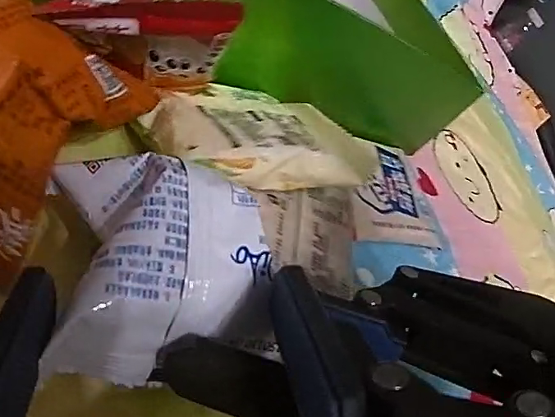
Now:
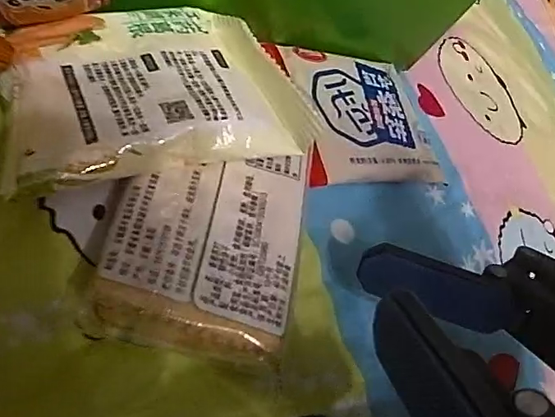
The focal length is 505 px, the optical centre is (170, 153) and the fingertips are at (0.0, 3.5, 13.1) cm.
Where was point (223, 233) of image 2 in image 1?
[304, 260]
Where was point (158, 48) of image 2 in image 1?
[256, 115]
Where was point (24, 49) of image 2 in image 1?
[160, 101]
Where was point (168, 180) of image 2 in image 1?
[265, 217]
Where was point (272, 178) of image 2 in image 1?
[330, 226]
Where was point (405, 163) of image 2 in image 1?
[412, 229]
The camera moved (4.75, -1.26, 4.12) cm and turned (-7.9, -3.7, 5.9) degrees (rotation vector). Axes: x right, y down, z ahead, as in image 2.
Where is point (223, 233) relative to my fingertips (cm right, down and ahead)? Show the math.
In image 1: (304, 260)
Lens distortion: small
Without the rotation = (304, 260) rotated by (7.9, 3.7, -5.9) degrees = (344, 174)
Parallax in x = 344 − 223 = 121 px
Pixels from centre = 344 − 170 = 174 px
Depth = (focal length × move right − pixels from centre × move ahead) ÷ parallax = (505 × 4.75 − 174 × 4.12) ÷ 121 = (2398.75 − 716.88) ÷ 121 = 1681.87 ÷ 121 = 13.9 cm
Right of the camera = (x − centre x) × depth ÷ focal length = (223 − 170) × 13.9 ÷ 505 = 1.5 cm
Down from the camera = (y − centre y) × depth ÷ focal length = (233 − 153) × 13.9 ÷ 505 = 2.2 cm
From the fingertips = (right, down, depth) − fingertips = (1.5, 2.2, 13.9) − (0.0, 3.5, 13.1) = (1.5, -1.3, 0.8) cm
If I closed now, would that point be between the fingertips? maybe
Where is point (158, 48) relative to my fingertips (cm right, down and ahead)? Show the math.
In image 1: (256, 115)
Lens distortion: small
Without the rotation = (256, 115) rotated by (7.9, 3.7, -5.9) degrees = (284, 32)
Parallax in x = 284 − 158 = 126 px
Pixels from centre = 284 − 170 = 114 px
Depth = (focal length × move right − pixels from centre × move ahead) ÷ parallax = (505 × 4.75 − 114 × 4.12) ÷ 126 = (2398.75 − 469.68) ÷ 126 = 1929.07 ÷ 126 = 15.3 cm
Right of the camera = (x − centre x) × depth ÷ focal length = (158 − 170) × 15.3 ÷ 505 = -0.4 cm
Down from the camera = (y − centre y) × depth ÷ focal length = (48 − 153) × 15.3 ÷ 505 = -3.2 cm
From the fingertips = (right, down, depth) − fingertips = (-0.4, -3.2, 15.3) − (0.0, 3.5, 13.1) = (-0.4, -6.7, 2.2) cm
If I closed now, would that point be between the fingertips? no
